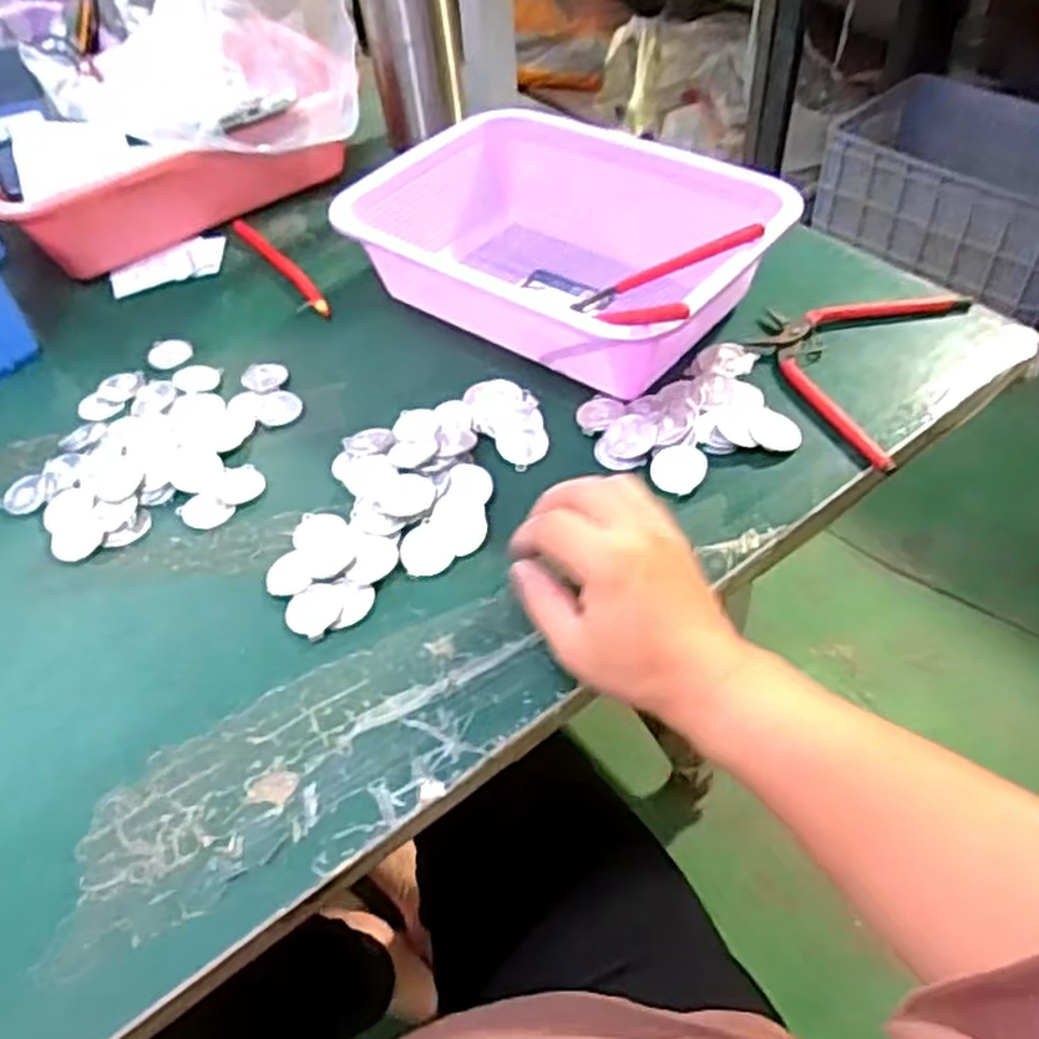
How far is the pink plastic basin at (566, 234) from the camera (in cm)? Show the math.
Edge pixels: (330, 222), (802, 204)
Real size parallel to the image plane: about 31.7 cm
Size in the image = sqrt((802 - 330)^2 + (222 - 204)^2) = 472 px
Focal length: about 860 px
Depth = focal length * real size / size in the image = 860 * 31.7 / 472 = 57.8 cm
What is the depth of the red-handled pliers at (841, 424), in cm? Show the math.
Edge pixels: (954, 294), (872, 469)
Real size parallel to the image plane: about 12.1 cm
Size in the image = sqrt((954 - 872)^2 + (469 - 294)^2) = 193 px
Depth = focal length * real size / size in the image = 860 * 12.1 / 193 = 53.9 cm
